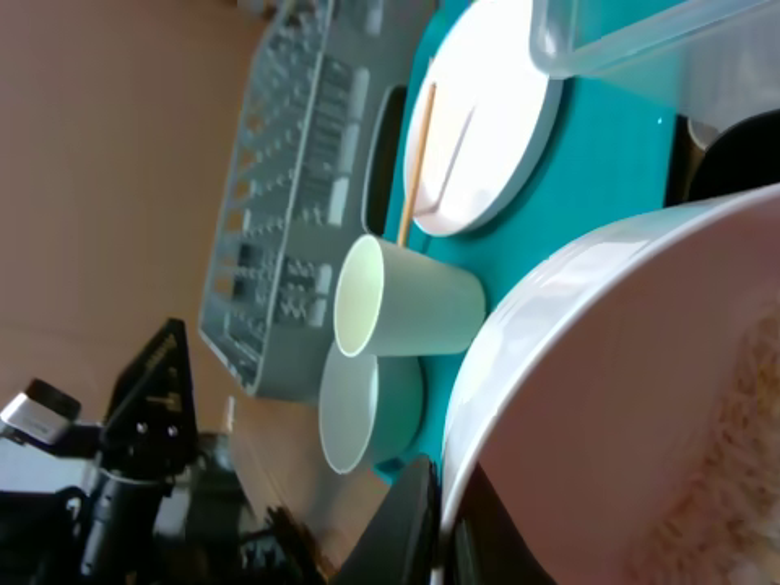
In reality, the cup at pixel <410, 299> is 6.4 cm wide.
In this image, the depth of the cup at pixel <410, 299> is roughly 31.2 cm.
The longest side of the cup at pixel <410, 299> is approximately 9.9 cm.
